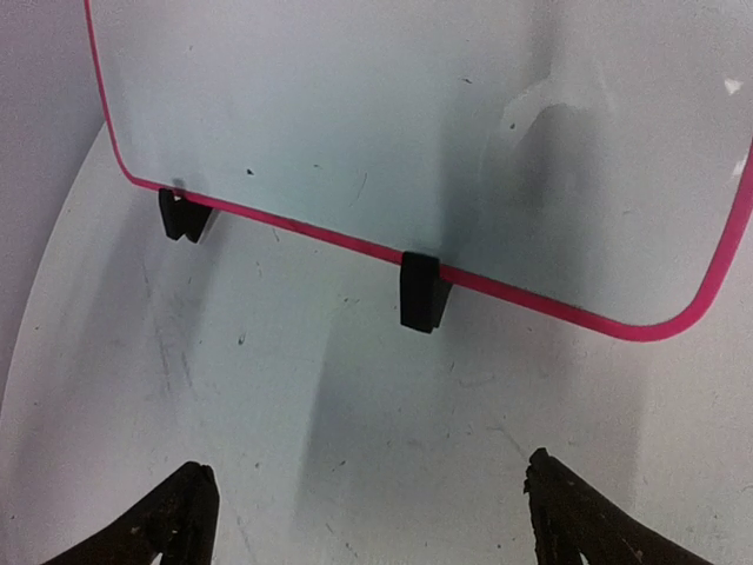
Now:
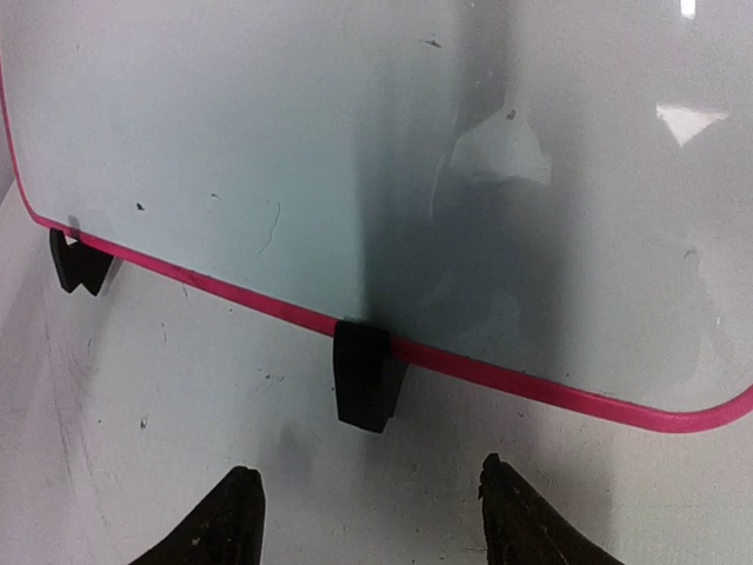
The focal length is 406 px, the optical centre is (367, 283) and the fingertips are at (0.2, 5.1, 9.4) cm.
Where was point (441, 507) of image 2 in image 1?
[470, 394]
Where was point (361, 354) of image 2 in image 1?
[420, 276]
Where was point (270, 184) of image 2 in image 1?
[356, 161]
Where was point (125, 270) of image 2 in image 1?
[221, 222]
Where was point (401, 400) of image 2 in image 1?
[446, 313]
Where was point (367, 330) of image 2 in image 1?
[423, 259]
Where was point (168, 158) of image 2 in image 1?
[276, 140]
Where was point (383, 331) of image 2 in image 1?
[434, 260]
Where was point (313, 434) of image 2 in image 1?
[379, 339]
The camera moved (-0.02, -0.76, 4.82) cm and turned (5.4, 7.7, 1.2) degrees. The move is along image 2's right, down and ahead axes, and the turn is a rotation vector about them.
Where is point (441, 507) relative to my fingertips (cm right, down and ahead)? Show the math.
Match in image 1: (470, 394)
Lens distortion: too large to triangulate
Depth by eye ≈ 10.4 cm
Right of the camera ≈ 2.1 cm
Down from the camera ≈ 6.5 cm
Offset = (right, down, depth) − fingertips = (2.1, 6.5, 10.4) − (0.2, 5.1, 9.4) = (1.9, 1.4, 1.0) cm
Between the fingers? maybe
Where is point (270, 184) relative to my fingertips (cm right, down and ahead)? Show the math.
Match in image 1: (356, 161)
Lens distortion: small
Without the rotation = (356, 161) rotated by (-5.4, -7.7, -1.2) degrees = (300, 201)
Shift in x = 300 − 270 = 30 px
Pixels from centre = 300 − 367 = -67 px
Depth = (focal length × move right − pixels from centre × move ahead) ÷ shift = (406 × (-0.02) − (-67) × 4.82) ÷ 30 = (-8.12 − (-322.94)) ÷ 30 = 314.82 ÷ 30 = 10.5 cm
Right of the camera ≈ -2.6 cm
Down from the camera ≈ -2.7 cm
Offset = (right, down, depth) − fingertips = (-2.6, -2.7, 10.5) − (0.2, 5.1, 9.4) = (-2.8, -7.8, 1.1) cm
Between the fingers? no
